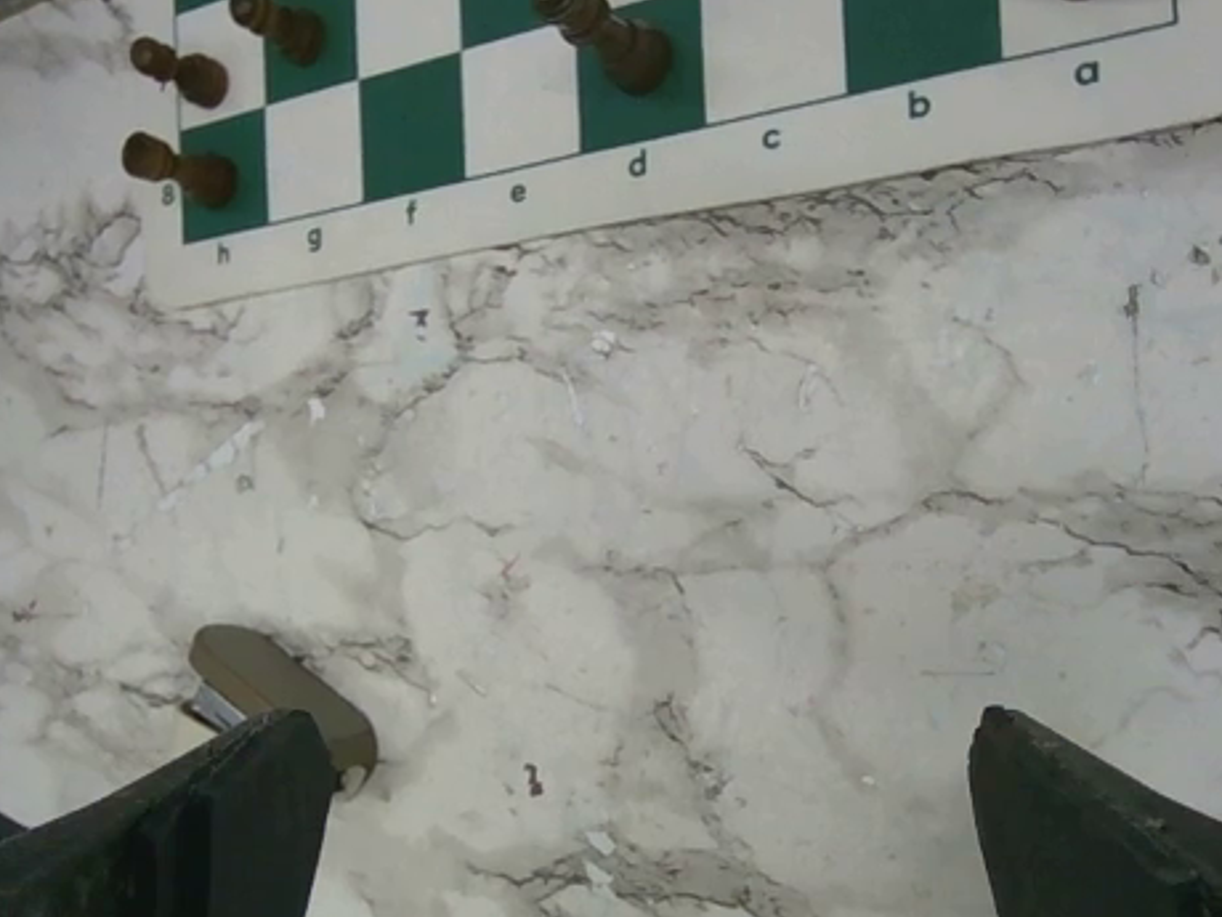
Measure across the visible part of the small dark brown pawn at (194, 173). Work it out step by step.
Real size ≈ 3.3 cm
Endpoints: (127, 145), (235, 190)
Size in pixels = √((235 - 127)² + (190 - 145)²) = 117 px
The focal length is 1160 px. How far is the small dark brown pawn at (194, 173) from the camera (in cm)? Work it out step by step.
Distance = focal length × real size / size in pixels = 1160 × 3.3 / 117 = 32.7 cm
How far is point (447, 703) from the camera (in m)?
0.336
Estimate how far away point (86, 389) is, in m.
0.396
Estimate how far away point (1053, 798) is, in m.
0.116
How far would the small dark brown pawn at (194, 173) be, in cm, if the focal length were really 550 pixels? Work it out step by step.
Distance = focal length × real size / size in pixels = 550 × 3.3 / 117 = 15.5 cm
